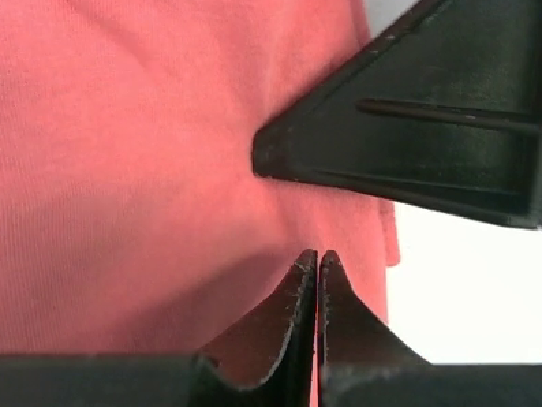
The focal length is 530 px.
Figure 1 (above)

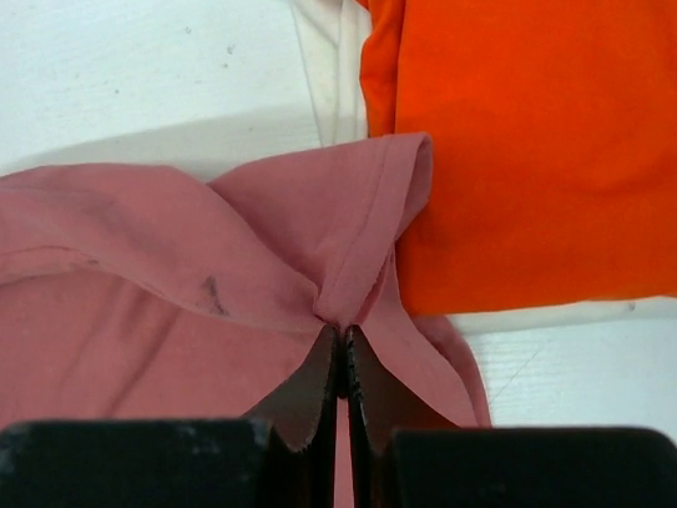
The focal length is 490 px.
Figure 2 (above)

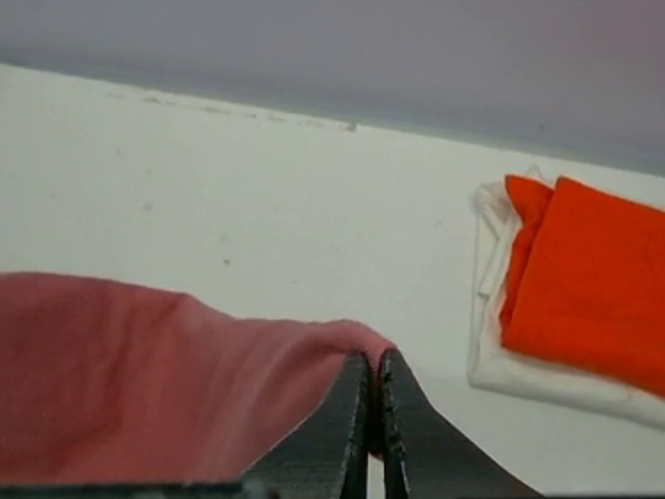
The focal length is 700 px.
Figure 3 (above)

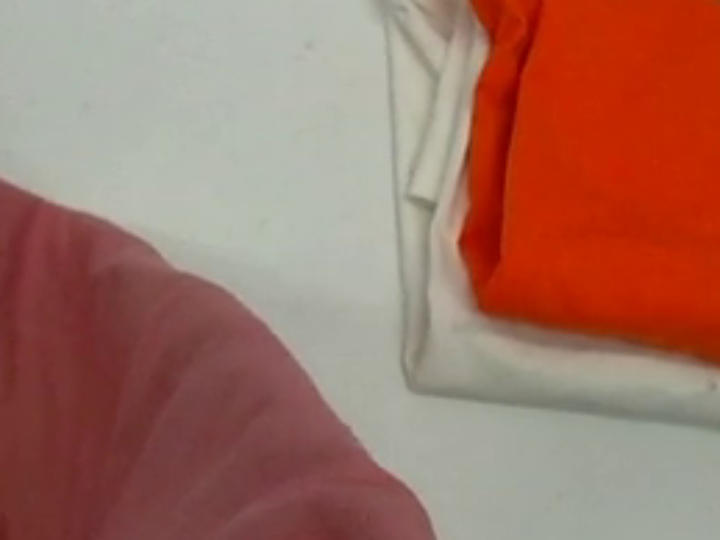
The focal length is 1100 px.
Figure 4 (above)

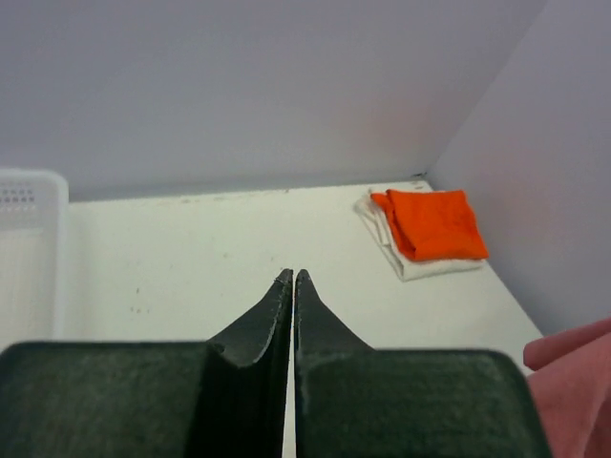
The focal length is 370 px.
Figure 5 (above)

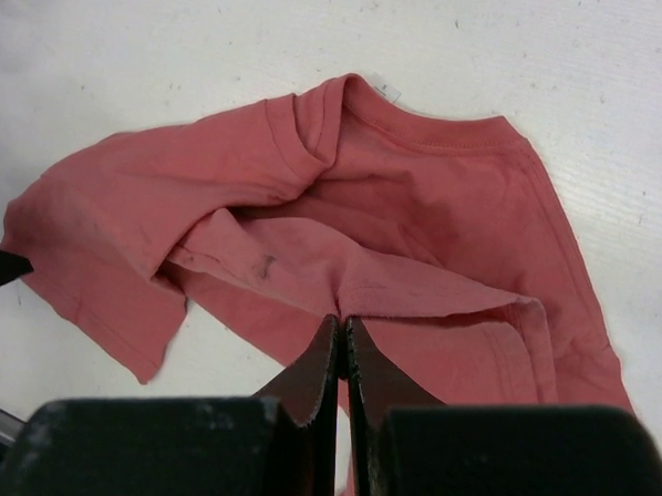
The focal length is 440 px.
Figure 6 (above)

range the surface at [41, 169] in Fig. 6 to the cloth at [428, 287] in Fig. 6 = 0.359 m.
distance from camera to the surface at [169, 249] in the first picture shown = 0.134 m.
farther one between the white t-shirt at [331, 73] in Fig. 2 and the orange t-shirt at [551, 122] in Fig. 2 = The white t-shirt.
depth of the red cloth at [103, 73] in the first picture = 0.123 m.
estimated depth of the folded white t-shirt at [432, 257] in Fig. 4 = 0.503 m.
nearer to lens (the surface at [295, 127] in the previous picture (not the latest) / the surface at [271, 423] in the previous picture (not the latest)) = The surface at [271, 423] in the previous picture (not the latest).
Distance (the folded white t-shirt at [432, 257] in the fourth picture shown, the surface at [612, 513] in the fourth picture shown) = 0.145 m.
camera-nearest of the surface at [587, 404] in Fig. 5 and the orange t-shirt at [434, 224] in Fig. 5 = The surface at [587, 404] in Fig. 5.
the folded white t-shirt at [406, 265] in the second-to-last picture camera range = 0.800 m.
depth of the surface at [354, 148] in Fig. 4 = 0.543 m.
